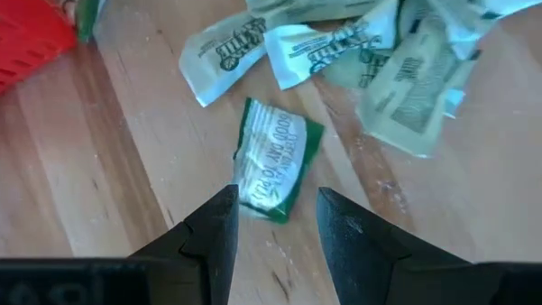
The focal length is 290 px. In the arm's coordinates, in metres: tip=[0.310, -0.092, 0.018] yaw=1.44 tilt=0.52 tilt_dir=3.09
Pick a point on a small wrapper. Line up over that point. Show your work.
Small wrapper: at (280, 135)
Going straight down, the gripper lands at: (281, 202)
Offset right in the picture ≈ 0.000 m
Offset up in the picture ≈ 0.030 m
Picture right, in the arm's axes = (cos(yaw), sin(yaw)) = (cos(1.44), sin(1.44)) = (0.130, 0.991)
Picture up, in the arm's axes = (-sin(yaw), cos(yaw)) = (-0.991, 0.130)
Move = offset right × picture right + offset up × picture up = 0.000 × (0.130, 0.991) + 0.030 × (-0.991, 0.130) = (-0.030, 0.004) m
New position = tip + move = (0.310, -0.092) + (-0.030, 0.004) = (0.280, -0.088) m
Distance to move = √((-0.030)² + 0.004²) = 0.030 m
Lined up before the move (within 0.02 m)? 0.030 ≥ 0.02, so no
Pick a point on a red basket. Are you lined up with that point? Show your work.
Red basket: at (20, 32)
Going straight down, the gripper lands at: (281, 202)
Offset right in the picture ≈ -0.100 m
Offset up in the picture ≈ 0.065 m
Picture right, in the arm's axes = (cos(yaw), sin(yaw)) = (cos(1.44), sin(1.44)) = (0.130, 0.991)
Picture up, in the arm's axes = (-sin(yaw), cos(yaw)) = (-0.991, 0.130)
Move = offset right × picture right + offset up × picture up = -0.100 × (0.130, 0.991) + 0.065 × (-0.991, 0.130) = (-0.077, -0.091) m
New position = tip + move = (0.310, -0.092) + (-0.077, -0.091) = (0.233, -0.183) m
Distance to move = √((-0.077)² + (-0.091)²) = 0.119 m
Lined up (within 0.02 m)? 0.119 ≥ 0.02, so no
